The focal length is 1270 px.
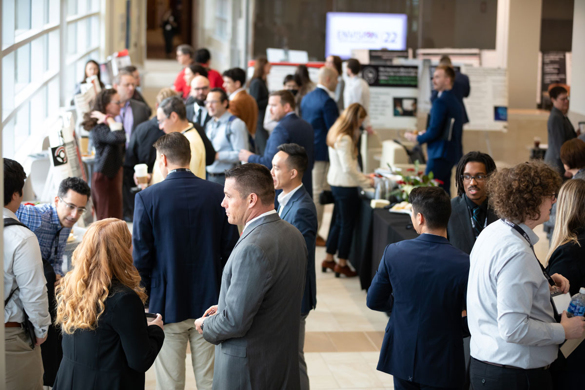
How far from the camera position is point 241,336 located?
182 inches

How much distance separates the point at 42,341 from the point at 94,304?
1.31 m

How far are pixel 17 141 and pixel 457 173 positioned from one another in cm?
664

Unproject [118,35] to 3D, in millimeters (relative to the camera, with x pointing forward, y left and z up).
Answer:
(26516, 3630, 3324)

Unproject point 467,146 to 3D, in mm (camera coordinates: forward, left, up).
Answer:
(24125, -3330, 931)

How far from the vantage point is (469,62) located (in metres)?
26.1

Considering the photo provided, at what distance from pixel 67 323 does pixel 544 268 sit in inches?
75.8

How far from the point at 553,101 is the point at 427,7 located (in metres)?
15.9

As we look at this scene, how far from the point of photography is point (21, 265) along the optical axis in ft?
17.2

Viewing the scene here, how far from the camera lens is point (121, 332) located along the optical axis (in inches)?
174

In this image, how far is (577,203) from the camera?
588 centimetres

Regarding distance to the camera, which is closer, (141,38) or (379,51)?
(379,51)

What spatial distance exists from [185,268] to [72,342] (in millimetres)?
1780

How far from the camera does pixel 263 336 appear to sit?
468cm

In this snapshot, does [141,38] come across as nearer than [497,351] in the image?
No

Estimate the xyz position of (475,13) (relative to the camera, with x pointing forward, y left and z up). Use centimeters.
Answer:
(2961, -426, 424)

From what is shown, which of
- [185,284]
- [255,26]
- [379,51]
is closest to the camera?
[185,284]

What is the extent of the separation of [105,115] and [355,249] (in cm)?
290

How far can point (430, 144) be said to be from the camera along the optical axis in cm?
1386

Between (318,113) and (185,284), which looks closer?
(185,284)

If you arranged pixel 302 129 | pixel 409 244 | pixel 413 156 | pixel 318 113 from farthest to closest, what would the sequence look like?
pixel 413 156
pixel 318 113
pixel 302 129
pixel 409 244

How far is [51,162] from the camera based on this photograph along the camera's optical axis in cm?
884

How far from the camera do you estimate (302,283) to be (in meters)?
4.92
